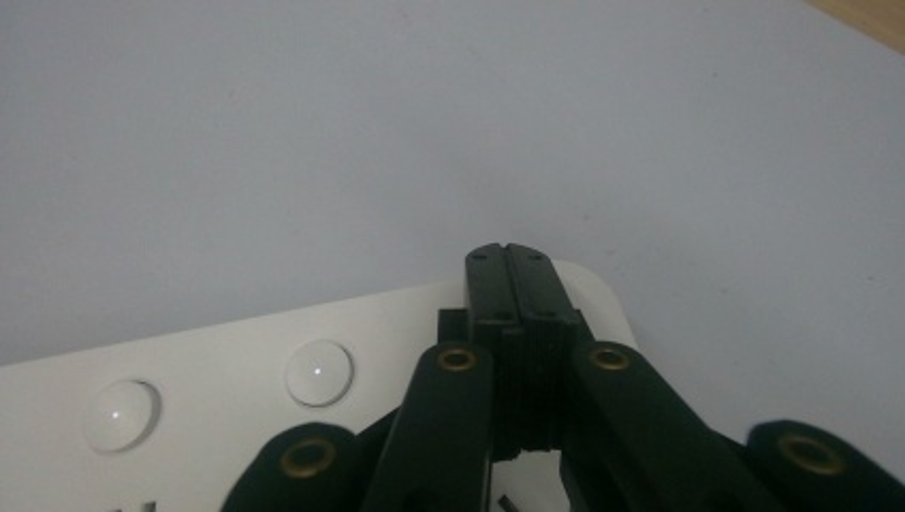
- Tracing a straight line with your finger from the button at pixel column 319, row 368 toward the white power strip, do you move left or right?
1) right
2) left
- 2
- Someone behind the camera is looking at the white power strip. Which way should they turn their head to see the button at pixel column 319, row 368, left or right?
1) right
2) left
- 1
